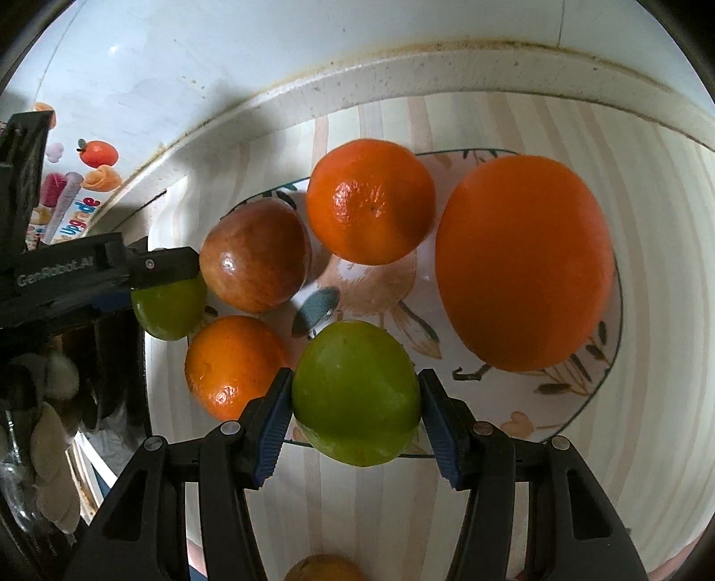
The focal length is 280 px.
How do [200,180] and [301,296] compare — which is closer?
[301,296]

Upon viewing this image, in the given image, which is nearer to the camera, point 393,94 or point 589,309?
point 589,309

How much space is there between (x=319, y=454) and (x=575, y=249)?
0.598 ft

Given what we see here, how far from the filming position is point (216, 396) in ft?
0.42

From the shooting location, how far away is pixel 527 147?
0.14 meters

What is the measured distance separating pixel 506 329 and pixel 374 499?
0.14 metres

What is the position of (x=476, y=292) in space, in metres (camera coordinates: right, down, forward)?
(0.040, -0.004, 0.086)

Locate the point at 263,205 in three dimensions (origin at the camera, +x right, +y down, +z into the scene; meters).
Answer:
(-0.046, -0.050, 0.129)

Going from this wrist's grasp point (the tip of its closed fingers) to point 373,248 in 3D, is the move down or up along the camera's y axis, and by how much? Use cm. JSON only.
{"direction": "up", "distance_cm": 6.1}

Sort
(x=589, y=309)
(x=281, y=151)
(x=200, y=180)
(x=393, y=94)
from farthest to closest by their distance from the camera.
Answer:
(x=200, y=180) > (x=281, y=151) > (x=393, y=94) > (x=589, y=309)

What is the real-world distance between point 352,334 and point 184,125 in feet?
0.85

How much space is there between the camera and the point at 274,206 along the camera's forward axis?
0.428ft

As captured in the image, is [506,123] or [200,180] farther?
[200,180]

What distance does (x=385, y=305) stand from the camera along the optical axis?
0.508 feet

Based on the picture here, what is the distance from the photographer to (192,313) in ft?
0.48

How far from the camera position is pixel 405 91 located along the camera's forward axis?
0.16m

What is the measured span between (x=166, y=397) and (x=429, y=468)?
0.26m

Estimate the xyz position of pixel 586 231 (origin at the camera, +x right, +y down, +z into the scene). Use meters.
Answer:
(0.074, -0.023, 0.063)

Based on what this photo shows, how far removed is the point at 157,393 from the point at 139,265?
0.21m

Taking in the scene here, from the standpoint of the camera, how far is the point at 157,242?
0.26 metres

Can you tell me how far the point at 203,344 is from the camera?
134 mm

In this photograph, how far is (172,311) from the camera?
0.14 metres

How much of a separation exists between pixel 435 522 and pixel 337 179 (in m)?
0.21

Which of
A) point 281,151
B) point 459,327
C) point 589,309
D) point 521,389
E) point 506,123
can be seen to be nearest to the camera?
point 589,309

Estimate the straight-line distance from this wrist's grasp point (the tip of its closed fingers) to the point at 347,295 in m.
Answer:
0.05

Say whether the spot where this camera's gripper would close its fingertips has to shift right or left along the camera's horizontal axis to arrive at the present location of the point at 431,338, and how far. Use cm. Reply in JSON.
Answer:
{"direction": "right", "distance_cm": 4.0}

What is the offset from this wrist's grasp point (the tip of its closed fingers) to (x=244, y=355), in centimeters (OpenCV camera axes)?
(-5.7, -1.1, 0.2)
